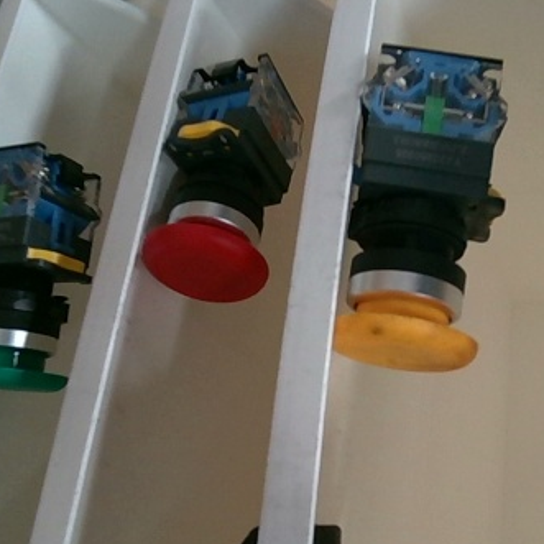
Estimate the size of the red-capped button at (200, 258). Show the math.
True size ~ 3.7 cm
Opposite edges: (143, 244), (266, 275)
Size in the image = sqrt((266 - 143)**2 + (275 - 244)**2) = 127 px
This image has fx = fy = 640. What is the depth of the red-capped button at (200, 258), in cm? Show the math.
Distance from the camera = focal length * true size / size in the image = 640 * 3.7 / 127 = 18.6 cm
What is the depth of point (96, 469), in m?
0.17
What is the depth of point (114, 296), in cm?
17.9
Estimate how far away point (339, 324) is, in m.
0.16
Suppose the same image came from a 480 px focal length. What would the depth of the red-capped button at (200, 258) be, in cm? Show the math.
Distance from the camera = focal length * true size / size in the image = 480 * 3.7 / 127 = 14.0 cm
